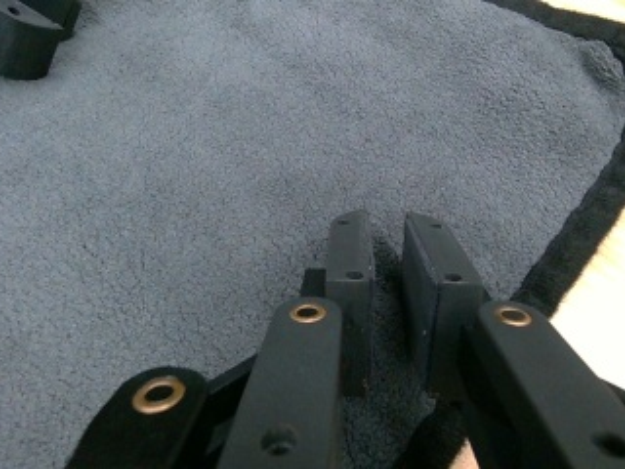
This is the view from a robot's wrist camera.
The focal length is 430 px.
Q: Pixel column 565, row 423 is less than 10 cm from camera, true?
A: Yes
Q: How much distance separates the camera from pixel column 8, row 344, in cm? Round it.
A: About 9 cm
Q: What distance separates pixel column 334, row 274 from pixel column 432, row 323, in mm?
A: About 20 mm
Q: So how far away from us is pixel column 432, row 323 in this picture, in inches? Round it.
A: About 3 in
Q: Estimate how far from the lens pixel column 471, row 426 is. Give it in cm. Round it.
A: About 7 cm
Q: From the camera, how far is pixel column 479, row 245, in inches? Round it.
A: About 4 in
